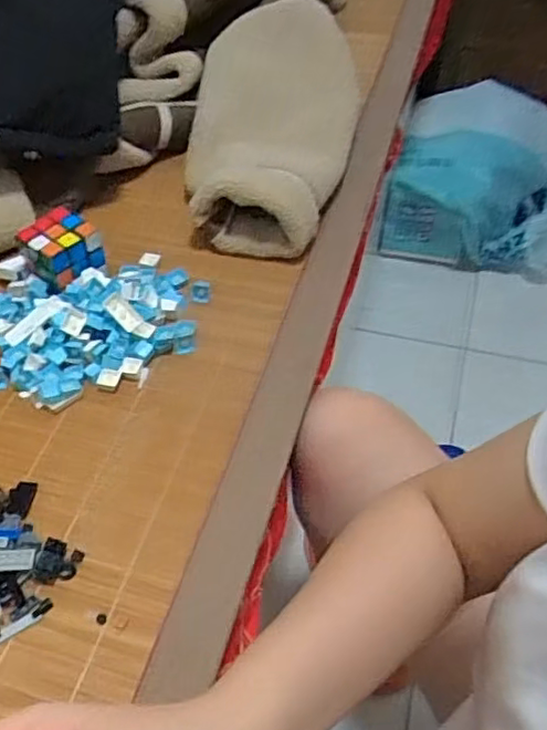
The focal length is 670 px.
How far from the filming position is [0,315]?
0.655 meters

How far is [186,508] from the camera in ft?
1.693

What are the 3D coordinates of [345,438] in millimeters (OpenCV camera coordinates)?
(63, 66, 599)

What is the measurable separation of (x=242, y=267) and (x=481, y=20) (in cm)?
100.1

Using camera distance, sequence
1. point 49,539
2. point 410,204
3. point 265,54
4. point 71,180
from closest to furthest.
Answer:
point 49,539 → point 71,180 → point 265,54 → point 410,204

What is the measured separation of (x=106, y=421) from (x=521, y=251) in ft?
3.755

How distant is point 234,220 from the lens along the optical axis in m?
0.708

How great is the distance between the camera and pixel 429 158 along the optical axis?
4.623 ft

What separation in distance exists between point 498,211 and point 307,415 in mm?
1025

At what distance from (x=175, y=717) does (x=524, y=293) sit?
1327mm

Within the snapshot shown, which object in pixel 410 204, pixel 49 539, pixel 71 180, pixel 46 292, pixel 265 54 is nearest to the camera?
pixel 49 539

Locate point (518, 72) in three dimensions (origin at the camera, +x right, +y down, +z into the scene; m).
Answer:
(0.517, -0.614, 1.558)

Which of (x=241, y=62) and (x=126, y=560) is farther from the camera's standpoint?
(x=241, y=62)

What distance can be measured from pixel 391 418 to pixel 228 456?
6.40 inches

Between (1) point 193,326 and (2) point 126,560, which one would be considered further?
(1) point 193,326

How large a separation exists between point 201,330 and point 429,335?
0.784m

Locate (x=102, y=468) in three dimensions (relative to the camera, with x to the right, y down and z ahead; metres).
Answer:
(-0.142, 0.085, 0.540)

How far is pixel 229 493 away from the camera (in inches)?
20.61

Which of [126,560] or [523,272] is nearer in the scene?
[126,560]

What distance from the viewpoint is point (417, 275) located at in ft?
4.736

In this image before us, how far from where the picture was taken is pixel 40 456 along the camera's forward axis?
0.547 metres

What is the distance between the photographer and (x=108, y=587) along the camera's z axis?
1.537 feet

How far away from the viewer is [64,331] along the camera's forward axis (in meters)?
0.622
